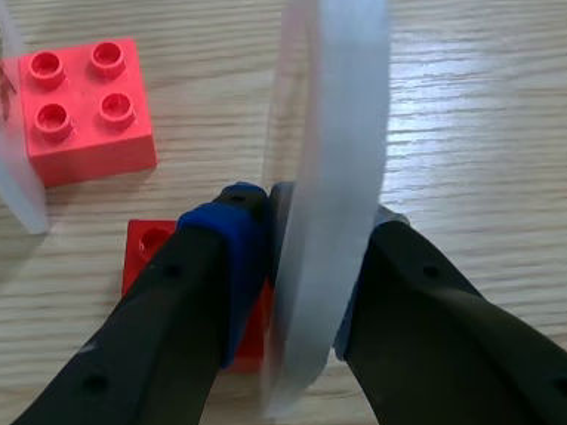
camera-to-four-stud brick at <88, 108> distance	145 mm
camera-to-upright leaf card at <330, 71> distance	83 mm
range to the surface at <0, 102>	122 mm
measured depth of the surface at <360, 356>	138 mm
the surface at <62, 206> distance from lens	158 mm
